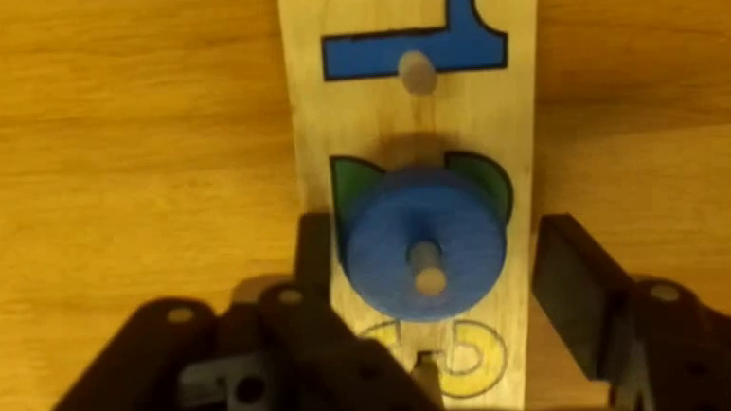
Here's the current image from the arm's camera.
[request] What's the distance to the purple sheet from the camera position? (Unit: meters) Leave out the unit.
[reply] not in view
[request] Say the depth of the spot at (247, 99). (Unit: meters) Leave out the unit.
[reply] 0.162
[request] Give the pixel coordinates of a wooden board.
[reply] (367, 121)
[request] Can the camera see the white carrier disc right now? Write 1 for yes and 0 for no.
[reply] 0
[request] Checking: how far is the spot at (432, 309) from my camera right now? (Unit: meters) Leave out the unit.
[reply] 0.161
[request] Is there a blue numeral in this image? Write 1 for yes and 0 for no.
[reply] 1
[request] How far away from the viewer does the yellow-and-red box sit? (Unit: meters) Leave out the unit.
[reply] not in view
